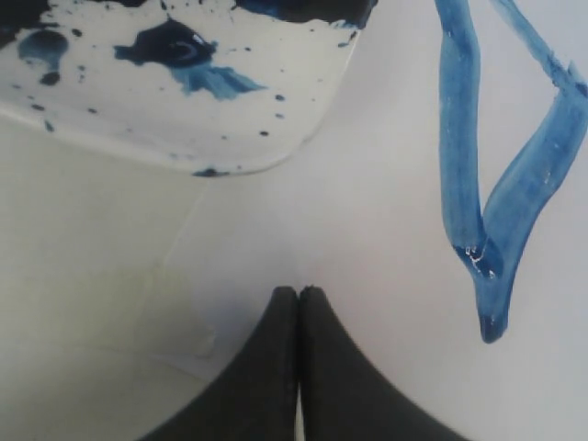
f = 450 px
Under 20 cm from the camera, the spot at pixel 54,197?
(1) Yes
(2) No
1
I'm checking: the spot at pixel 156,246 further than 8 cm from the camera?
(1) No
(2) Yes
2
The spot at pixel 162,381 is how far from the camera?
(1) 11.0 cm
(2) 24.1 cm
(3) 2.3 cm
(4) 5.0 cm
1
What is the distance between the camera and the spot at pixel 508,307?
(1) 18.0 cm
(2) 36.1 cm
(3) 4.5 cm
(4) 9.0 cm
1
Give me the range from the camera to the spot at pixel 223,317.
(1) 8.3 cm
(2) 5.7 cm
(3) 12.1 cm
3
